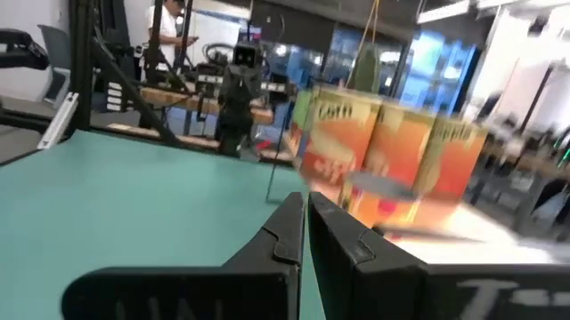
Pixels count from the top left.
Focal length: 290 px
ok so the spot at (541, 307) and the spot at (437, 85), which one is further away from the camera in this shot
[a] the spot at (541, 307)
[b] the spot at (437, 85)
[b] the spot at (437, 85)
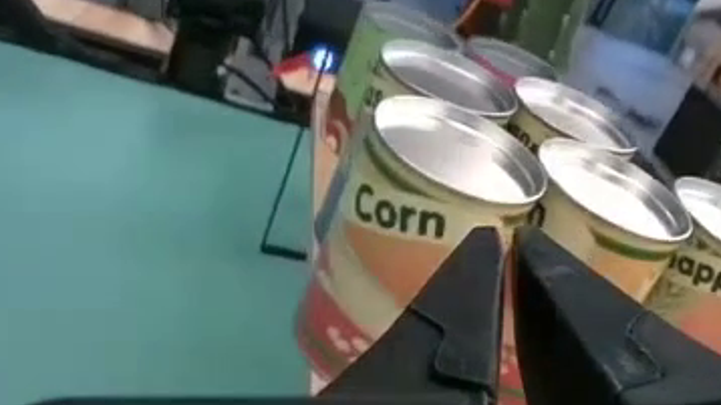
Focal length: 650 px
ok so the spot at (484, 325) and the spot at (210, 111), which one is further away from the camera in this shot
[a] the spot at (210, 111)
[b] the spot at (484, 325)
[a] the spot at (210, 111)
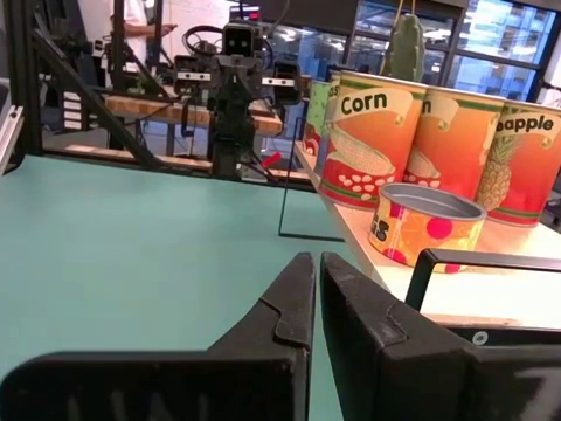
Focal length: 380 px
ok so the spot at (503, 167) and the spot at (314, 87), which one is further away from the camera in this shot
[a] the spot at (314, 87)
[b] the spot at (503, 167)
[a] the spot at (314, 87)
